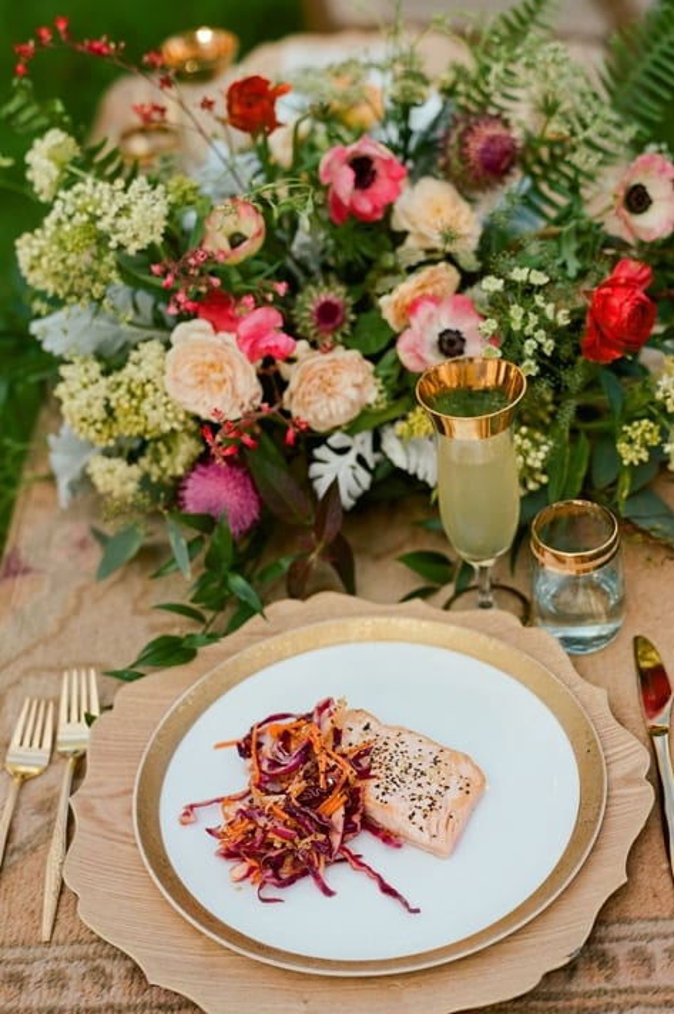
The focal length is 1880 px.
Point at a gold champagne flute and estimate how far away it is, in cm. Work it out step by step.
Pixel: (476, 466)
Edges: (468, 358), (488, 608)
Span in the image = sqrt((488 - 468)**2 + (608 - 358)**2) = 251 px
Physical span ~ 15.8 cm
Distance = focal length * physical span / span in the image = 1880 * 15.8 / 251 = 118.3 cm
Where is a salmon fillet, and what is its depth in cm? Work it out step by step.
Pixel: (415, 783)
Edges: (346, 711), (460, 833)
Span in the image = sqrt((460 - 346)**2 + (833 - 711)**2) = 167 px
Physical span ~ 9.6 cm
Distance = focal length * physical span / span in the image = 1880 * 9.6 / 167 = 108.1 cm
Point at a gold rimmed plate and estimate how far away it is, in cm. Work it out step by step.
Pixel: (425, 701)
Edges: (134, 825), (604, 769)
Span in the image = sqrt((604 - 134)**2 + (825 - 769)**2) = 473 px
Physical span ~ 27.7 cm
Distance = focal length * physical span / span in the image = 1880 * 27.7 / 473 = 110.1 cm
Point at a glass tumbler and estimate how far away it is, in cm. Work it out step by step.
Pixel: (577, 574)
Edges: (570, 500), (583, 654)
Span in the image = sqrt((583 - 570)**2 + (654 - 500)**2) = 155 px
Physical span ~ 9.9 cm
Distance = focal length * physical span / span in the image = 1880 * 9.9 / 155 = 120.1 cm
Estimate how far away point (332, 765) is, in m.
1.097
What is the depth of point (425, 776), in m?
1.086
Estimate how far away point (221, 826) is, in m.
1.097
